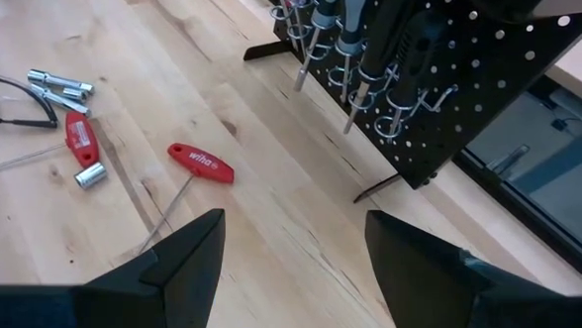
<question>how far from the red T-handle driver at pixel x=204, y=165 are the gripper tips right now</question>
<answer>9.2 inches</answer>
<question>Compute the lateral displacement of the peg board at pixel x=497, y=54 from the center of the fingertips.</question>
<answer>right 6.5 inches</answer>
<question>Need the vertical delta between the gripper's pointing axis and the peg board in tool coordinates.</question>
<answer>up 1.9 inches</answer>
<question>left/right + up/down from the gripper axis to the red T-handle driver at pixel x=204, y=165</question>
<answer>left 3.0 inches; down 2.5 inches</answer>
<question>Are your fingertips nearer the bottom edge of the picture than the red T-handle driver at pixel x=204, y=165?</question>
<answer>yes</answer>
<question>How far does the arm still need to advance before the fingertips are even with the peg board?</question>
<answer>6.2 inches</answer>
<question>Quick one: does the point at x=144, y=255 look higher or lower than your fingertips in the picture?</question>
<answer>lower</answer>
